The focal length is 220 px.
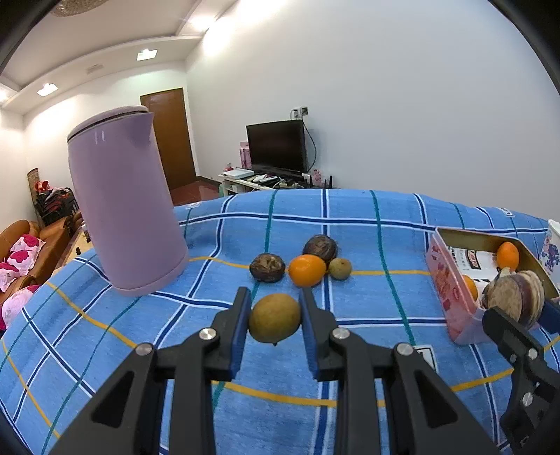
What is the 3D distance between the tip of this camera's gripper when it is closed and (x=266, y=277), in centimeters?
11.1

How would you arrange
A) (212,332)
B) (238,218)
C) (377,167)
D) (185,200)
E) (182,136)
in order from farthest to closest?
(182,136) > (185,200) > (377,167) > (238,218) > (212,332)

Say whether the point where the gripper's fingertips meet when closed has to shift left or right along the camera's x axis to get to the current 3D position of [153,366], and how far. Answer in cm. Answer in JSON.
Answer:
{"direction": "left", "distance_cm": 4.2}

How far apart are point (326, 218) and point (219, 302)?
0.594ft

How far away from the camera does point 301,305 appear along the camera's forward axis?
0.353ft

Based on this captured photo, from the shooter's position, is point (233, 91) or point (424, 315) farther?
point (233, 91)

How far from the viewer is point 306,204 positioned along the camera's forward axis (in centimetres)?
31.1

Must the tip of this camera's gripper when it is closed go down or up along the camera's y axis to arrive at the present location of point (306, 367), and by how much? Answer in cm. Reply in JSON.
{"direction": "down", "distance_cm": 6.7}

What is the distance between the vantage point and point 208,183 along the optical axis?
389.6 cm

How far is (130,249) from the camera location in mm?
214

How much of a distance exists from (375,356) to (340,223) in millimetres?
238

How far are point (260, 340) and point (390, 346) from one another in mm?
125

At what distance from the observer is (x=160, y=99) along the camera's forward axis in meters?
3.114

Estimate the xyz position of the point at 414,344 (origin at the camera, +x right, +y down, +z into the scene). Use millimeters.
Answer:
(124, 92, 141)

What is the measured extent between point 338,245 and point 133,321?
275 millimetres

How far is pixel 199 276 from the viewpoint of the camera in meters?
0.261

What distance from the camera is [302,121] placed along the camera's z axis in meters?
1.477

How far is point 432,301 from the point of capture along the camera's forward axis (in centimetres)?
18.1

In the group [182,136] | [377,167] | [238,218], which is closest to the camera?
[238,218]

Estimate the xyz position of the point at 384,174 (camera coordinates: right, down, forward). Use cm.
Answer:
(74.0, -43.6, 124.8)

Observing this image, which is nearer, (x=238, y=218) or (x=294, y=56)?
(x=238, y=218)

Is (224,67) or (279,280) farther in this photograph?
(224,67)

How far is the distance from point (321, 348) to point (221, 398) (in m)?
0.109

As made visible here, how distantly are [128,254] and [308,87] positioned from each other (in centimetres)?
178.4

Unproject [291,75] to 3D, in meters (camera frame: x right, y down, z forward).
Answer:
(0.162, -1.428, 1.468)

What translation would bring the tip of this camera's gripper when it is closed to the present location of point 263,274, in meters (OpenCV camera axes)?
(-0.010, 0.005, 0.110)

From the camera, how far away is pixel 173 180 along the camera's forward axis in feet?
12.786
